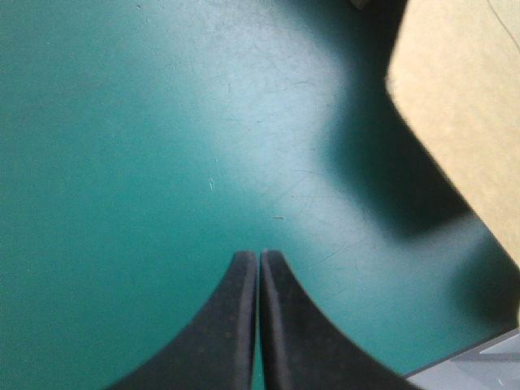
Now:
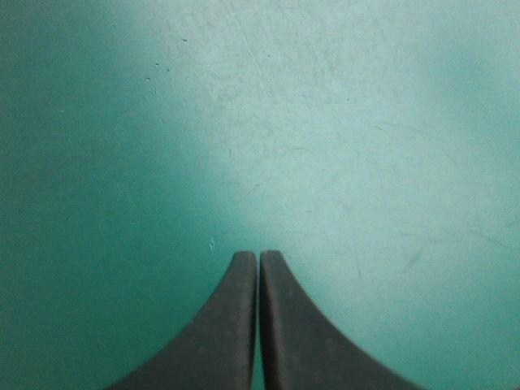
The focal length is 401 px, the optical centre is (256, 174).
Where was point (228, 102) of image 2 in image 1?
[226, 32]
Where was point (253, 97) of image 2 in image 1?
[253, 26]
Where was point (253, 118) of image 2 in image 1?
[253, 49]
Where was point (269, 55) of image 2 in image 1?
out of view
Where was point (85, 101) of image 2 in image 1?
[73, 31]
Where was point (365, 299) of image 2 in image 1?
[368, 237]
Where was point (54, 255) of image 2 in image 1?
[49, 194]
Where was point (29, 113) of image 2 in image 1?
[15, 45]
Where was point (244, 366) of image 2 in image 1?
on the gripper
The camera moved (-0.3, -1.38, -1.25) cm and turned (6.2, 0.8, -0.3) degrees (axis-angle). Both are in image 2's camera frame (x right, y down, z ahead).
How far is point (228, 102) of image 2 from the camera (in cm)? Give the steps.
In image 1: (226, 32)
Lens distortion: small
Corrected for the turn = (226, 32) rotated by (-6.2, -0.8, 0.3) degrees = (222, 79)
Shift in y = 79 - 102 = -23 px
Pixels from centre = 79 - 174 = -95 px
Depth = (focal length × move down - pixels from centre × move ahead) / shift = (401 × (-1.38) - (-95) × (-1.25)) / (-23) = (-553.38 - 118.75) / (-23) = -672.13 / (-23) = 29.2 cm
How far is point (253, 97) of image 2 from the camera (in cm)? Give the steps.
In image 1: (253, 26)
Lens distortion: small
Corrected for the turn = (253, 26) rotated by (-6.2, -0.8, 0.3) degrees = (248, 74)
Shift in y = 74 - 97 = -23 px
Pixels from centre = 74 - 174 = -100 px
Depth = (focal length × move down - pixels from centre × move ahead) / shift = (401 × (-1.38) - (-100) × (-1.25)) / (-23) = (-553.38 - 125) / (-23) = -678.38 / (-23) = 29.5 cm
